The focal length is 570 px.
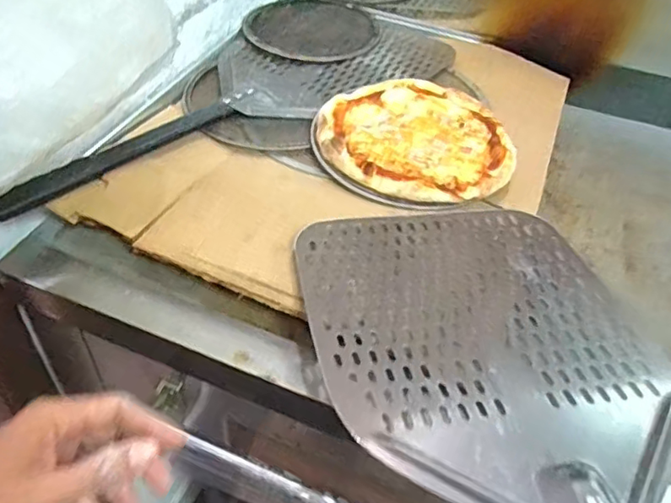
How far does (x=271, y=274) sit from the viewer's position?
1.808 ft

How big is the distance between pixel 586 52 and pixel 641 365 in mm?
590

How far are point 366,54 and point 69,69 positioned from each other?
531mm

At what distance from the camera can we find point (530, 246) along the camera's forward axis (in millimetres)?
602

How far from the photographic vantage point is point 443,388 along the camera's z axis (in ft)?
1.468

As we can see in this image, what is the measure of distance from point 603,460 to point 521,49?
2.298 ft

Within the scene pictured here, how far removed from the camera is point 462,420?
42.5 centimetres

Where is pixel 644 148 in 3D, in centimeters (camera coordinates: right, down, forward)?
(43.1, -14.3, 81.4)

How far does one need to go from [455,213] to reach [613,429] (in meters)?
0.273

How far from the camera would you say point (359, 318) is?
1.638ft

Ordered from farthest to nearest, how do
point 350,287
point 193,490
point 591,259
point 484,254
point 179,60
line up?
point 193,490
point 179,60
point 591,259
point 484,254
point 350,287

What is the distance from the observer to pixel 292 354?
0.534 metres

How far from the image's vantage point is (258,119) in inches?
28.86

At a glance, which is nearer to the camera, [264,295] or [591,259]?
[264,295]

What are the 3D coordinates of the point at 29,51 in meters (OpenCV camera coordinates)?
(-0.215, -0.141, 0.394)

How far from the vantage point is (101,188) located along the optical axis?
605 millimetres

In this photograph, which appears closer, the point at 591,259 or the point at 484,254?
the point at 484,254

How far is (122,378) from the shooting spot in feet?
2.116

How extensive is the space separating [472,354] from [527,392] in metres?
0.053

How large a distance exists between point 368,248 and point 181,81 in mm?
407

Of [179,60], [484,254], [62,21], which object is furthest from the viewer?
[179,60]

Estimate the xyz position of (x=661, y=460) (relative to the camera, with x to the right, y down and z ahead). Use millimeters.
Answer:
(230, 148, 414)

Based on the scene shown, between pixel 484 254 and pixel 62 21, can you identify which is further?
pixel 484 254
